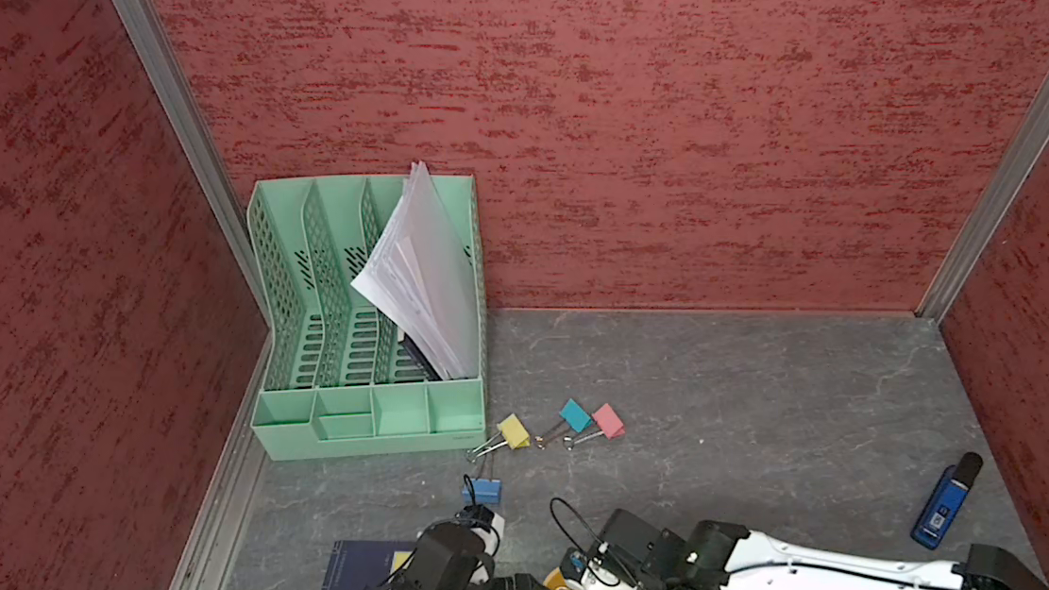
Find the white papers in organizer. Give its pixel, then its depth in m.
(420, 270), 0.958 m
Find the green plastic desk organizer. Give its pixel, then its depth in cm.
(341, 377), 113.1 cm
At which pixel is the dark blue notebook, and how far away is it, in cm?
(356, 565), 92.9 cm
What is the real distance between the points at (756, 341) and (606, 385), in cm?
28.4
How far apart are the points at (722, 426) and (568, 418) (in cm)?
24.4
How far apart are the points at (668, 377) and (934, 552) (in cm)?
46.5
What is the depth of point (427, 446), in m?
1.030
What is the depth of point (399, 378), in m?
1.130
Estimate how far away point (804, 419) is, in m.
1.089
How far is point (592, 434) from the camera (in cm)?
105.5
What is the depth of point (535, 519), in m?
0.977
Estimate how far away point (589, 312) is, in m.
1.248
